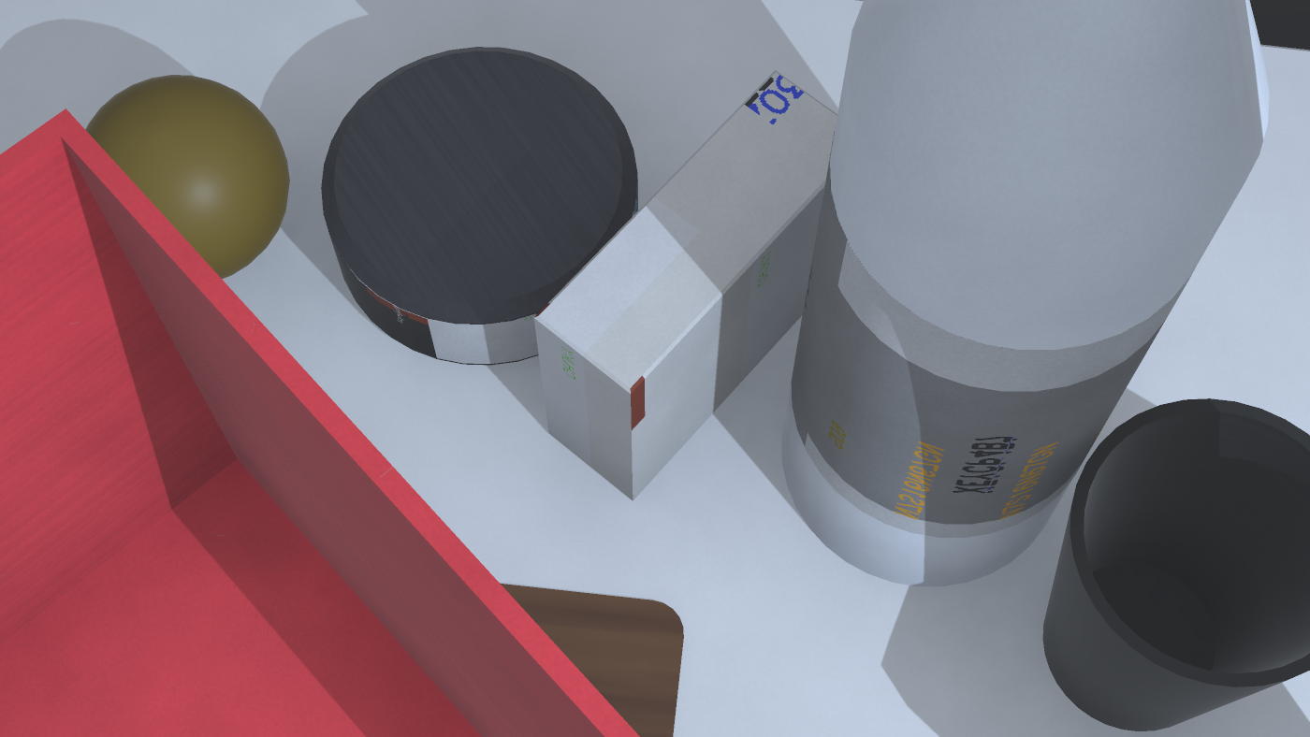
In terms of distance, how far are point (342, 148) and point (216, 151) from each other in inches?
1.40

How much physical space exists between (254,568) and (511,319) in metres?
0.093

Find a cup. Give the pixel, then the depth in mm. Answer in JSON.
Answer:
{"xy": [1184, 566], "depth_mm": 489}

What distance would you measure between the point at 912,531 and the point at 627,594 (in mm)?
81

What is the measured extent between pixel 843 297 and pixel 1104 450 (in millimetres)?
78

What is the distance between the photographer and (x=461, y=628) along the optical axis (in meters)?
0.366

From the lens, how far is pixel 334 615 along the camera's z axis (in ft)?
1.611

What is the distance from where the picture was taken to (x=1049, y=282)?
0.335m

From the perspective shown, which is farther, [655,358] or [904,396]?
[655,358]

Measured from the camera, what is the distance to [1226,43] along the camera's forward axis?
0.309 m

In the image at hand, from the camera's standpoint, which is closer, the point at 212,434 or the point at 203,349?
the point at 203,349

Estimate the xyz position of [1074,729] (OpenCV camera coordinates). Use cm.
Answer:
(10.7, 9.2, 48.3)

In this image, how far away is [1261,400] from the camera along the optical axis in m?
0.520

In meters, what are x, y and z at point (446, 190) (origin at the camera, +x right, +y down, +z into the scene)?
(-0.055, -0.047, 0.506)

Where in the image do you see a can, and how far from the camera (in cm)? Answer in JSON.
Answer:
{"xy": [474, 197], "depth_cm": 50.5}

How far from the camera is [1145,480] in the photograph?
45.5cm

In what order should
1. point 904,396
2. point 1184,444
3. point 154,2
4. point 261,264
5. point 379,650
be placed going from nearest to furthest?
point 904,396, point 1184,444, point 379,650, point 261,264, point 154,2

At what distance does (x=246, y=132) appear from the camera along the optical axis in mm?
499

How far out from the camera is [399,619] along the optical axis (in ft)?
1.474
